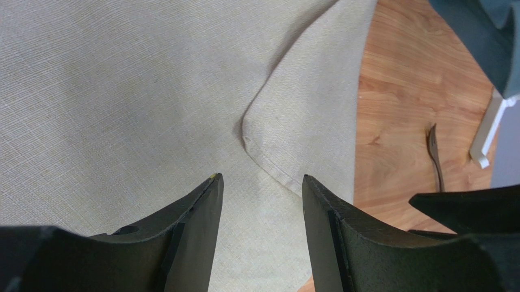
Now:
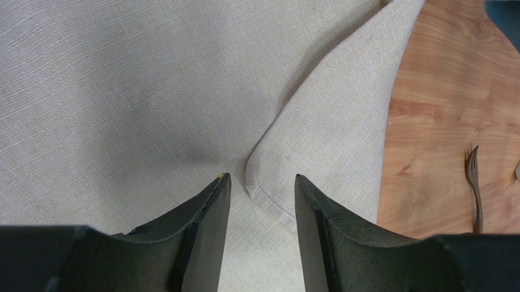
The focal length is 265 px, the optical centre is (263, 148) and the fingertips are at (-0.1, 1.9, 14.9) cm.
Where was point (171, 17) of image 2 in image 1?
out of view
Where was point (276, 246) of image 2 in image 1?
[269, 198]
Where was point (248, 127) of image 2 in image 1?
[244, 86]
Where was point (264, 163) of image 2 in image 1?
[257, 120]
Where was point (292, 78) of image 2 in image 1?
[278, 49]
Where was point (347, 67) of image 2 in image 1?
[323, 42]
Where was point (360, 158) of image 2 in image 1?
[337, 123]
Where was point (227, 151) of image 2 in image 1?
[226, 106]
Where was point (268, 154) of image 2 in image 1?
[260, 112]
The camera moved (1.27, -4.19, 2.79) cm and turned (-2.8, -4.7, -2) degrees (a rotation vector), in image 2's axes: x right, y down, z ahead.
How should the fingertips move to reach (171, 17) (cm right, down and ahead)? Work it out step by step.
In image 1: out of view, so can't triangulate
Depth ~ 13.2 cm
Right of the camera = (x - centre x) * depth / focal length = (171 - 263) * 13.2 / 265 = -4.6 cm
Down from the camera = (y - centre y) * depth / focal length = (17 - 148) * 13.2 / 265 = -6.5 cm
From the fingertips = (right, down, depth) - fingertips = (-4.6, -6.5, 13.2) - (-0.1, 1.9, 14.9) = (-4.5, -8.4, -1.7) cm
Would closing now pinch that exact spot? no
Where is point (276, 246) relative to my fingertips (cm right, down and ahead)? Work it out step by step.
In image 1: (269, 198)
Lens distortion: small
Corrected for the turn = (269, 198) rotated by (2.8, 4.7, 2) degrees = (289, 185)
Parallax in y = 185 - 246 = -61 px
Pixels from centre = 185 - 148 = 37 px
Depth = (focal length * move down - pixels from centre * move ahead) / parallax = (265 * (-4.19) - 37 * 2.79) / (-61) = (-1110.35 - 103.23) / (-61) = -1213.58 / (-61) = 19.9 cm
Right of the camera = (x - centre x) * depth / focal length = (276 - 263) * 19.9 / 265 = 1.0 cm
Down from the camera = (y - centre y) * depth / focal length = (246 - 148) * 19.9 / 265 = 7.4 cm
From the fingertips = (right, down, depth) - fingertips = (1.0, 7.4, 19.9) - (-0.1, 1.9, 14.9) = (1.1, 5.5, 5.0) cm
Would closing now pinch that exact spot? no
